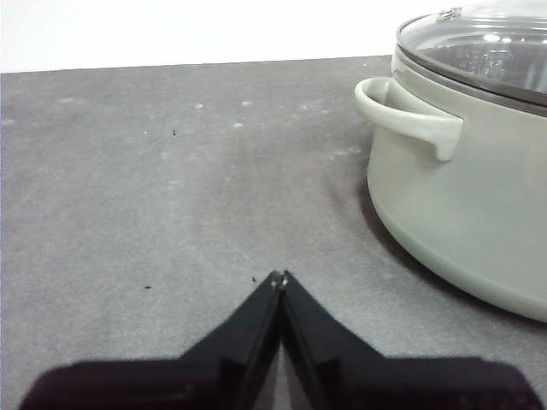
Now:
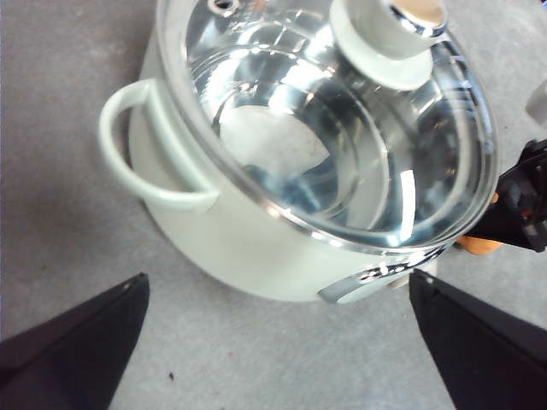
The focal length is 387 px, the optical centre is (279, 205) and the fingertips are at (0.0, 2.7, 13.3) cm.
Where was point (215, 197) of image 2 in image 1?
[460, 129]
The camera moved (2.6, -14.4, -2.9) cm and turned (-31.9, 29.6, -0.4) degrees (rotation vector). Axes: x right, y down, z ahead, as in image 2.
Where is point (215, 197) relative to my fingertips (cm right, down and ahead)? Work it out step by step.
Match in image 1: (460, 129)
Lens distortion: small
With the camera's turn undone = (460, 129) rotated by (31.9, -29.6, 0.4) degrees = (265, -131)
Parallax in y = -131 - 197 = -328 px
Pixels from centre = -131 - 205 = -336 px
Depth = (focal length * move down - pixels from centre * move ahead) / parallax = (387 * (-14.4) - (-336) * (-2.9)) / (-328) = (-5572.8 - 974.4) / (-328) = -6547.2 / (-328) = 20.0 cm
Right of the camera = (x - centre x) * depth / focal length = (215 - 279) * 20.0 / 387 = -3.3 cm
Down from the camera = (y - centre y) * depth / focal length = (197 - 205) * 20.0 / 387 = -0.4 cm
From the fingertips = (right, down, depth) - fingertips = (-3.3, -0.4, 20.0) - (0.0, 2.7, 13.3) = (-3.3, -3.1, 6.7) cm
Between the fingers? no
